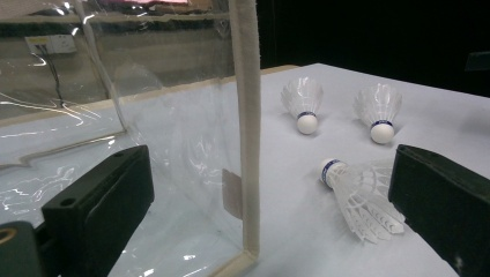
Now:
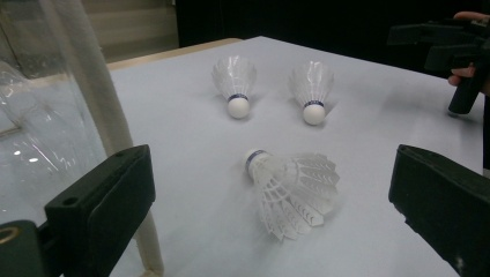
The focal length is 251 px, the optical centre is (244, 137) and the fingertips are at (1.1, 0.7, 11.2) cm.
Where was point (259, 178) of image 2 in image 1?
[336, 184]
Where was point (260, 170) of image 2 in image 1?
[338, 176]
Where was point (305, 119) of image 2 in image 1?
[373, 138]
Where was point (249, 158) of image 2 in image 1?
[325, 166]
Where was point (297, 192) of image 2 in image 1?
[374, 200]
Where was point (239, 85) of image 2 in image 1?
[308, 104]
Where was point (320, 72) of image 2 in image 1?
[388, 93]
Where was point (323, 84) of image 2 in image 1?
[391, 105]
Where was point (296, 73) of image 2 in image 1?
[363, 94]
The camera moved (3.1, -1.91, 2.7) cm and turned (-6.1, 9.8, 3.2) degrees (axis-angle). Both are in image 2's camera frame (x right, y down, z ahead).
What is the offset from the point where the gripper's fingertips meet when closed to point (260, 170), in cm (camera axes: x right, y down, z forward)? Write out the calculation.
In image 1: (338, 176)
Lens distortion: small
With the camera's turn undone = (338, 176) rotated by (6.1, -9.8, -3.2) degrees = (292, 144)
Disparity in x = 292 − 260 = 32 px
Pixels from centre = 292 − 244 = 48 px
Depth = (focal length × move right − pixels from centre × move ahead) / disparity = (251 × 3.1 − 48 × 2.7) / 32 = (778.1 − 129.6) / 32 = 648.5 / 32 = 20.3 cm
Right of the camera = (x − centre x) × depth / focal length = (260 − 244) × 20.3 / 251 = 1.3 cm
Down from the camera = (y − centre y) × depth / focal length = (170 − 137) × 20.3 / 251 = 2.7 cm
From the fingertips = (right, down, depth) − fingertips = (1.3, 2.7, 20.3) − (1.1, 0.7, 11.2) = (0.2, 2.0, 9.1) cm
Is that point where the fingertips would close? no
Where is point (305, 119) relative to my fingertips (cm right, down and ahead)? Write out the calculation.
In image 1: (373, 138)
Lens distortion: small, but the shift is too small to rely on once the turn is undone
Depth ≈ 30.3 cm
Right of the camera = (x − centre x) × depth / focal length = (305 − 244) × 30.3 / 251 = 7.4 cm
Down from the camera = (y − centre y) × depth / focal length = (119 − 137) × 30.3 / 251 = -2.2 cm
From the fingertips = (right, down, depth) − fingertips = (7.4, -2.2, 30.3) − (1.1, 0.7, 11.2) = (6.3, -2.9, 19.1) cm
Is that point where the fingertips would close? no
